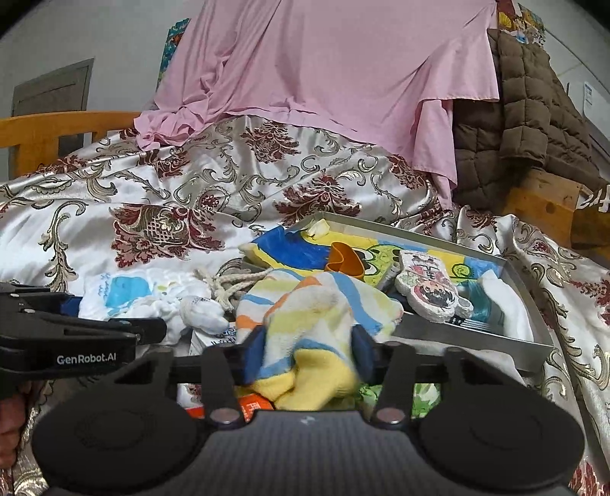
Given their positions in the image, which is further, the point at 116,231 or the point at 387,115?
the point at 387,115

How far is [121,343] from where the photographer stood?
0.114m

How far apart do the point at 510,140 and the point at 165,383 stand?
799mm

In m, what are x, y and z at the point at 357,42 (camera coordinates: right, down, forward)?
(0.188, -0.860, 0.828)

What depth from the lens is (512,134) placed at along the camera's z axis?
0.523 meters

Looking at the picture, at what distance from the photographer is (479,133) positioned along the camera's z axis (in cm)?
66.2

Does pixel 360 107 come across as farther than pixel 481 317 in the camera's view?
Yes

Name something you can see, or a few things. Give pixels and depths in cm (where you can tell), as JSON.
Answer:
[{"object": "cartoon sponge", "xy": [427, 286], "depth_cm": 25.1}, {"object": "orange cup", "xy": [345, 260], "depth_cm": 32.7}, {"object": "rope cord", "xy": [225, 282]}, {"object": "grey metal tray", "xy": [473, 336], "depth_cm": 22.2}, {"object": "blue-yellow cartoon cloth", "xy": [297, 248], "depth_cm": 41.4}]

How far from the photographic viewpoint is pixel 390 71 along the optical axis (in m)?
0.868

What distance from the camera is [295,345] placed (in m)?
0.126

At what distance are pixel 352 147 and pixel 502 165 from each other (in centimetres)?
42.3

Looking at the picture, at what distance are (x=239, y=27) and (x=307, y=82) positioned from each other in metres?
0.409

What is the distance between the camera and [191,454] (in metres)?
0.041

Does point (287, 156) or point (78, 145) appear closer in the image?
point (287, 156)

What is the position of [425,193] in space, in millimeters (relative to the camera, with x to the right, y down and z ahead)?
(297, -183, 662)

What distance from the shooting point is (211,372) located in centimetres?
7.4

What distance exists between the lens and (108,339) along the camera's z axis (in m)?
0.106

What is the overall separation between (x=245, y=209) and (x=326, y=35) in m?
0.864
